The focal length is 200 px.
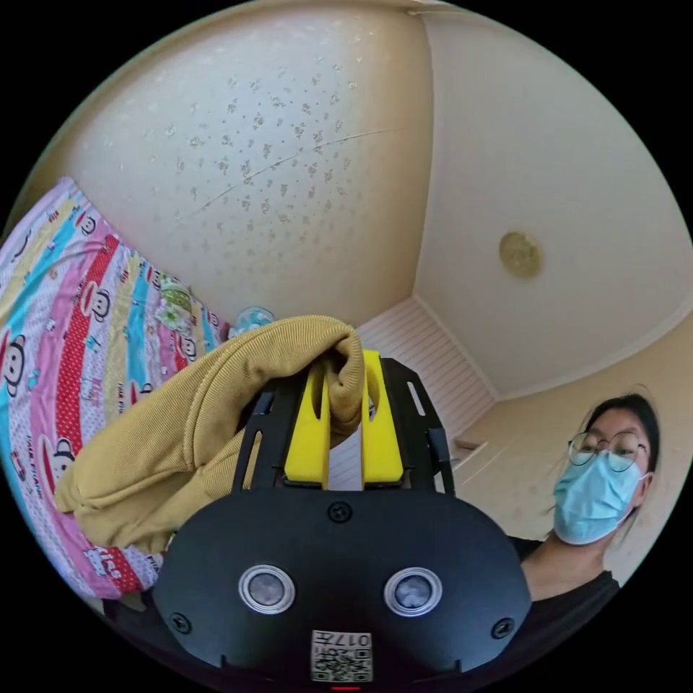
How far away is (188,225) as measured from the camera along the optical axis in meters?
0.88

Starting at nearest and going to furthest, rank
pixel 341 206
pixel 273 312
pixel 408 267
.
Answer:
pixel 341 206, pixel 273 312, pixel 408 267

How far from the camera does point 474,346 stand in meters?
2.40

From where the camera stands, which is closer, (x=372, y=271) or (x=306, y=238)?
(x=306, y=238)

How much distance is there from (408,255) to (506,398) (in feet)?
7.52

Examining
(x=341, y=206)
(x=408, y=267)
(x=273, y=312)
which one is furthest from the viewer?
(x=408, y=267)

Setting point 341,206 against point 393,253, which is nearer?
point 341,206

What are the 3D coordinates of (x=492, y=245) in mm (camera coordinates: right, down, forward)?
(1266, -954, 1392)

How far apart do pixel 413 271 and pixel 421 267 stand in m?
0.19

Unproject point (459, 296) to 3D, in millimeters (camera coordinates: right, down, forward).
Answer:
(1317, -686, 2188)

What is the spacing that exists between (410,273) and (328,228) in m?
1.54

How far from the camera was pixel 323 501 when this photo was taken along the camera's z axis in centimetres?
4.8

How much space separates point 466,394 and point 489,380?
1.257 ft

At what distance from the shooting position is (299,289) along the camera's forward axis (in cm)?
188.4

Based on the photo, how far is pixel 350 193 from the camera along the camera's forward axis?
52.35 inches

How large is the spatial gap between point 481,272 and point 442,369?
1430 millimetres

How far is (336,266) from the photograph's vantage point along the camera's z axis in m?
1.89

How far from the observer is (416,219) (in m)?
1.89

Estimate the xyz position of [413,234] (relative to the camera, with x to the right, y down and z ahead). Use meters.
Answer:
(0.744, -1.383, 2.061)

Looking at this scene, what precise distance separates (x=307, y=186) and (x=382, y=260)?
1.24 m

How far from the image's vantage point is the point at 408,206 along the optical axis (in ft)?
5.53

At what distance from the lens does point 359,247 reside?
1.85 m

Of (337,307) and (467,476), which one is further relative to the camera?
(337,307)
